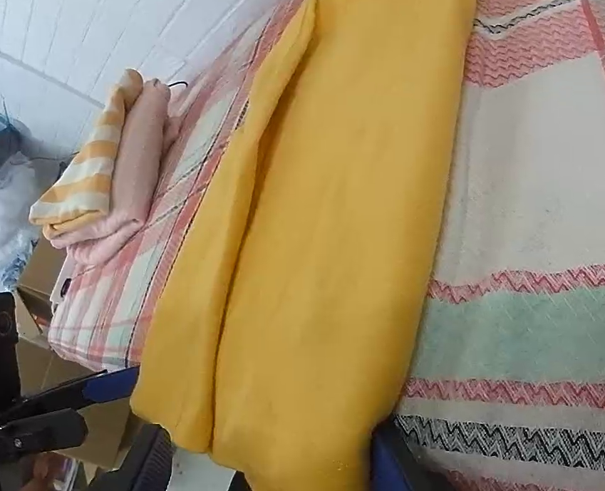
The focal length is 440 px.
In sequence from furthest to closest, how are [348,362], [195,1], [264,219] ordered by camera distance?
[195,1], [264,219], [348,362]

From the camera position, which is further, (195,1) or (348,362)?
(195,1)

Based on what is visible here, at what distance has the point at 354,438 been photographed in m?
0.107

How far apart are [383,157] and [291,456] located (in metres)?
0.107

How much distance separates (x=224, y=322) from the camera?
0.661ft

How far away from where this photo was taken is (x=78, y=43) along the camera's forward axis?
33.37 inches

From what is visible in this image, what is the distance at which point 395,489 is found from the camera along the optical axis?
0.285 feet

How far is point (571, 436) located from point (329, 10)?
312 millimetres

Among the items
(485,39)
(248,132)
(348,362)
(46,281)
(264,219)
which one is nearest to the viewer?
(348,362)

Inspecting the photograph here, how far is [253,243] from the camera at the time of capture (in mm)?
215

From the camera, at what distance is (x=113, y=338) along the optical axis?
1.335ft

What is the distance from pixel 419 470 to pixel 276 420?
57 millimetres

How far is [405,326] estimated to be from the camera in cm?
11.7

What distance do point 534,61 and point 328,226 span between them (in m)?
0.100

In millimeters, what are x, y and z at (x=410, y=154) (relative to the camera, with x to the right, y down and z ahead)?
(36, -32, 145)

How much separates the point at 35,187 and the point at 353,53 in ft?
4.420

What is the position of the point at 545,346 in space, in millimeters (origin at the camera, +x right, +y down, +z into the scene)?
(55, 20, 86)

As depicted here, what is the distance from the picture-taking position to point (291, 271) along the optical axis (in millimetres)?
173

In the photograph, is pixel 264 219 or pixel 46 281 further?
pixel 46 281

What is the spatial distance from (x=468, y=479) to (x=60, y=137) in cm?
145.5

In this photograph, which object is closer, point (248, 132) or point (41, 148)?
point (248, 132)

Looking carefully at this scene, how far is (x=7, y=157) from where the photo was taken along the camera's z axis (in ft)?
3.983

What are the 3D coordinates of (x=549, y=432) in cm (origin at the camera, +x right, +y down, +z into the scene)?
(5.2, 3.6, 7.5)
